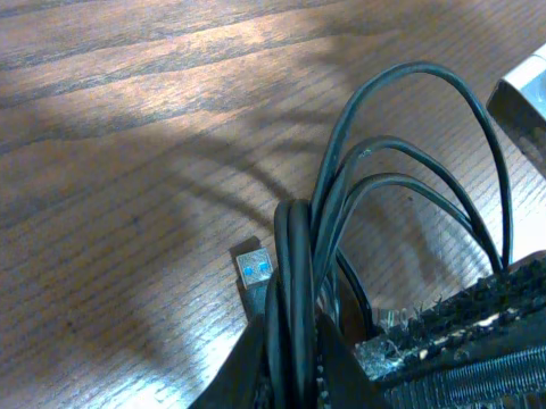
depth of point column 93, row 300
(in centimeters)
Approximately 12.3 centimeters.
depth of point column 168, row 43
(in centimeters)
Approximately 14.4 centimeters.
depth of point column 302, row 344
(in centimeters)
Approximately 7.8 centimeters.
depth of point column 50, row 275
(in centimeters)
Approximately 12.0 centimeters.
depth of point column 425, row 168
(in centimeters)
Approximately 18.8 centimeters.
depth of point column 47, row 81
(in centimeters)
Approximately 12.6 centimeters.
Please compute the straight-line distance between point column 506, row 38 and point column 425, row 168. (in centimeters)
Approximately 12.3 centimeters.
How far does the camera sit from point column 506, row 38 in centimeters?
Approximately 23.0 centimeters.
